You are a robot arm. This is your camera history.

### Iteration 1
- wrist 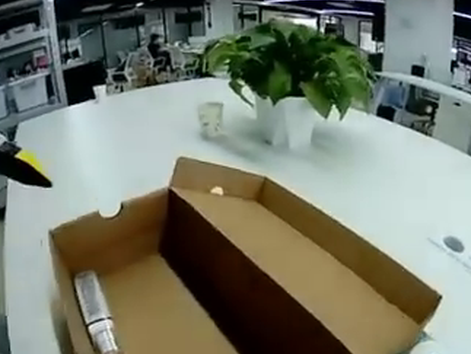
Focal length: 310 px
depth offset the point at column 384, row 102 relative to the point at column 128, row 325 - 3508 millimetres
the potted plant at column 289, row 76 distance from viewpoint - 588 millimetres

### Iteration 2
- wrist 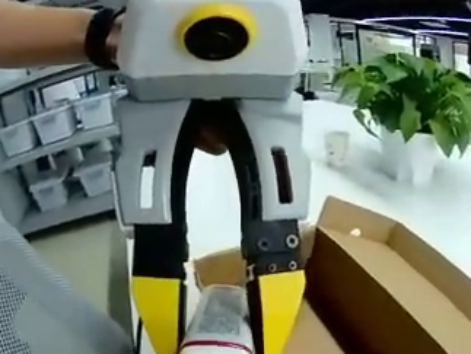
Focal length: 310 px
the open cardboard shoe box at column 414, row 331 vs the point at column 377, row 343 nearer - the open cardboard shoe box at column 414, row 331
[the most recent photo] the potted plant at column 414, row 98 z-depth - 549 millimetres

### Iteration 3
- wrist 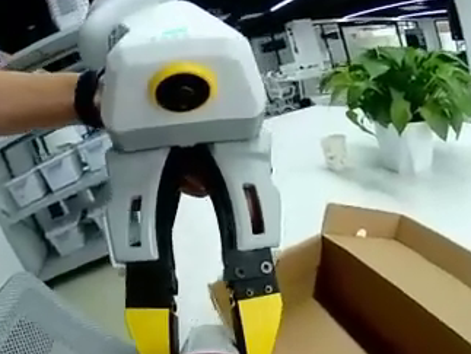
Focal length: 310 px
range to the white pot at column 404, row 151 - 633 millimetres
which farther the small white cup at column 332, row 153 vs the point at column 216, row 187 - the small white cup at column 332, row 153

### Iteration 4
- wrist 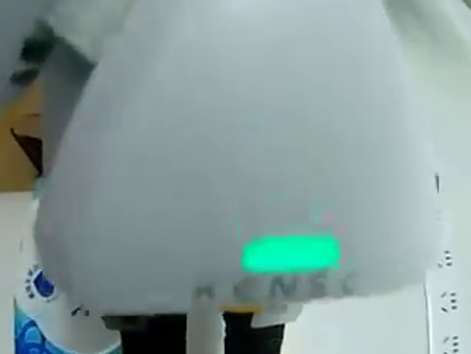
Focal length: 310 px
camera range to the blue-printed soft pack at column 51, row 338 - 121 millimetres
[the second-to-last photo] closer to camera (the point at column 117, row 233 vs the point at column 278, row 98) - the point at column 117, row 233
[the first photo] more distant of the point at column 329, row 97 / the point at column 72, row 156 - the point at column 72, row 156
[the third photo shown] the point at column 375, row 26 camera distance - 5378 millimetres
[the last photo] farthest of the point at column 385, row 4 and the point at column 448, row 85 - the point at column 385, row 4
